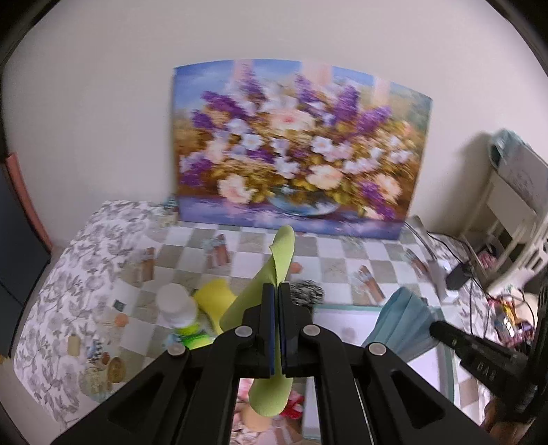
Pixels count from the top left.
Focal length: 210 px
Query: which is nearer, the spot at (427, 207) or the desk at (346, 270)
Result: The desk at (346, 270) is nearer.
Query: Let me check the distance from the desk at (346, 270) to the spot at (308, 92).
Result: Close to 38.7 centimeters.
Query: Where along the depth axis is the spot at (343, 260), counting from the camera?
Result: The depth is 45.7 centimeters.
Query: Estimate depth: the spot at (283, 193).
Result: Maybe 48.1 centimeters.
Query: Give me the depth of the spot at (305, 130).
Result: Depth: 41.2 centimeters.
